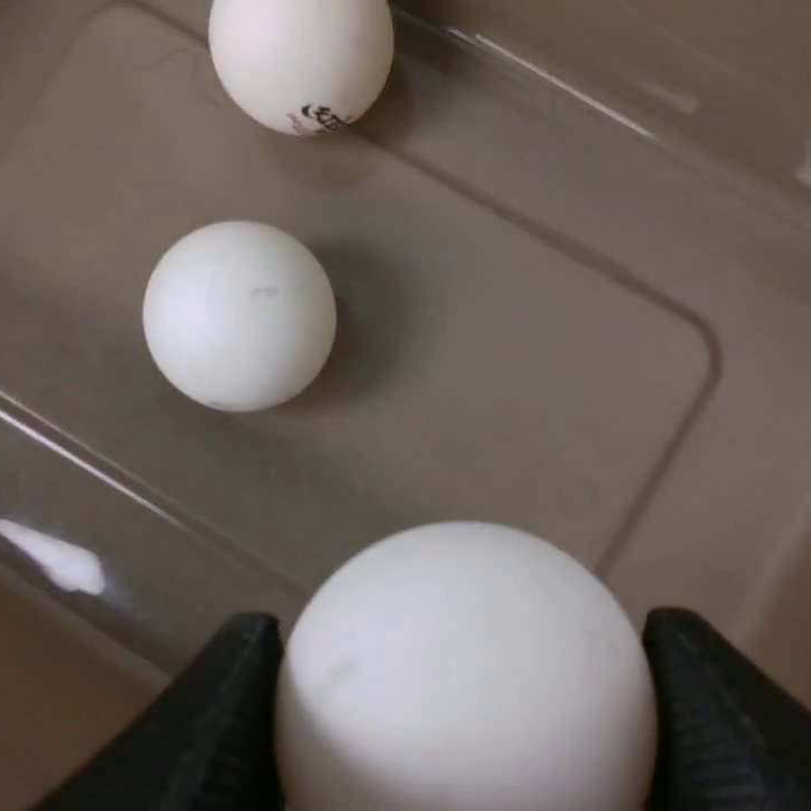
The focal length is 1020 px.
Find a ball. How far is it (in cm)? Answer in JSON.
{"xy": [465, 685], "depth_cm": 9.4}
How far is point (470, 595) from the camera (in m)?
0.10
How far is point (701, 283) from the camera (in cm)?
22.8
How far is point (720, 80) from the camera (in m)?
0.22
